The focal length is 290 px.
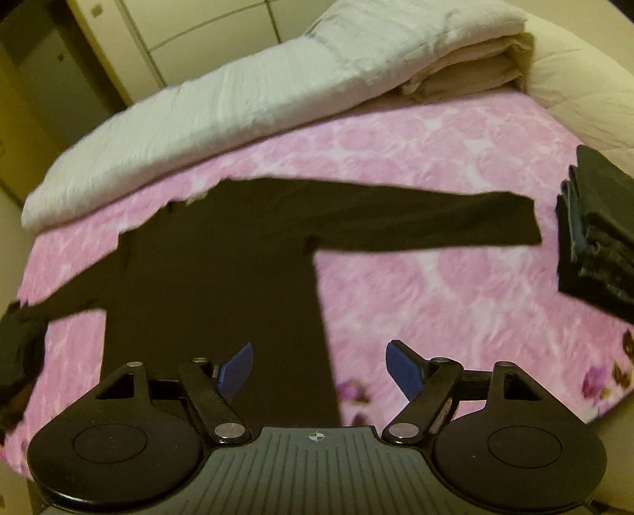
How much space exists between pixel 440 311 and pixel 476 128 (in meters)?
0.526

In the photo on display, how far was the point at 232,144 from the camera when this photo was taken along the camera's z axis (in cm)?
72.4

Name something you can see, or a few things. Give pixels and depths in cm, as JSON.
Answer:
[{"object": "shirt", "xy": [222, 293], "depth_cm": 49.7}, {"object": "bedspread", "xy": [456, 301], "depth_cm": 41.0}, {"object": "rolled-back white quilt", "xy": [222, 107], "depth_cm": 69.2}]

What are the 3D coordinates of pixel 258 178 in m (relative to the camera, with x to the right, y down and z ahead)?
(-0.112, -0.227, 0.637)

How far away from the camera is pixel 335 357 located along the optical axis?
41.7 cm

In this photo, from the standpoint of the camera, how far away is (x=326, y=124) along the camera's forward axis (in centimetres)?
70.2

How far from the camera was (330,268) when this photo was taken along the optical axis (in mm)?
492

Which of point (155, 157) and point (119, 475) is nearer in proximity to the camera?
point (119, 475)

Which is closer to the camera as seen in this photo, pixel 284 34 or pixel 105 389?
pixel 105 389

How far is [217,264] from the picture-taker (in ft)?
1.738

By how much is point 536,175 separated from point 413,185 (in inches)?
12.10

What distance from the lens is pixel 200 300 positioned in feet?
1.637

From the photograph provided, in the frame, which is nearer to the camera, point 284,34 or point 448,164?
point 448,164

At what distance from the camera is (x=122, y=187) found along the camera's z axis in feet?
2.514

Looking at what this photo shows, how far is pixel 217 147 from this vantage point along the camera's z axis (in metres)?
0.724

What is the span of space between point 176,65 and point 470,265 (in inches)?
89.25

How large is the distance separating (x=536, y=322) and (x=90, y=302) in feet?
2.996

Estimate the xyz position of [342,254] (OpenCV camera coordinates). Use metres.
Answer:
(0.058, -0.041, 0.500)
